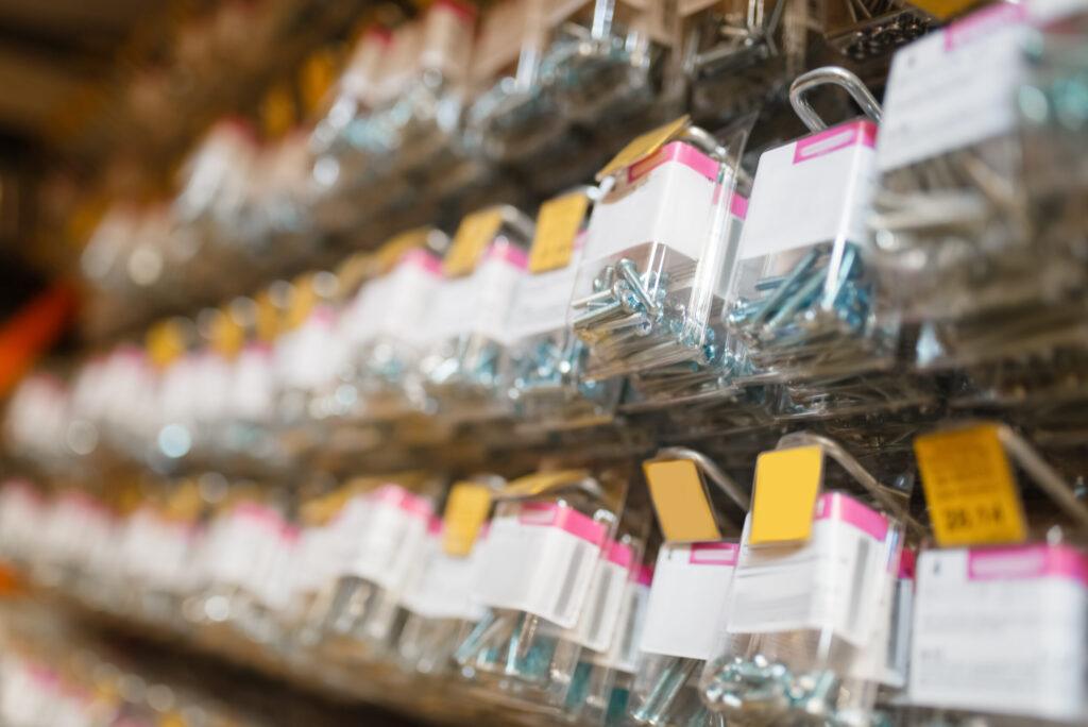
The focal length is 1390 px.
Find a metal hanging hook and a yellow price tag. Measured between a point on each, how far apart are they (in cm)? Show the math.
Metal hanging hook: pixel (854, 473), depth: about 57.0 cm
Yellow price tag: pixel (969, 488), depth: about 51.9 cm
Gap across the image: about 3.2 cm
Depth gap = 57.0 - 51.9 = 5.1 cm
Total distance = sqrt(gap across the image^2 + depth gap^2) = sqrt(3.2^2 + 5.1^2) = 6.0 cm
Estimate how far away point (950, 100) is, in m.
0.510
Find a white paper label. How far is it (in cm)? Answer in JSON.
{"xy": [816, 577], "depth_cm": 53.6}
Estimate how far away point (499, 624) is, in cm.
68.3
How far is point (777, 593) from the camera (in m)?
0.550
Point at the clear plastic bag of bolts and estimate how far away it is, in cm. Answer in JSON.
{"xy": [816, 269], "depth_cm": 55.3}
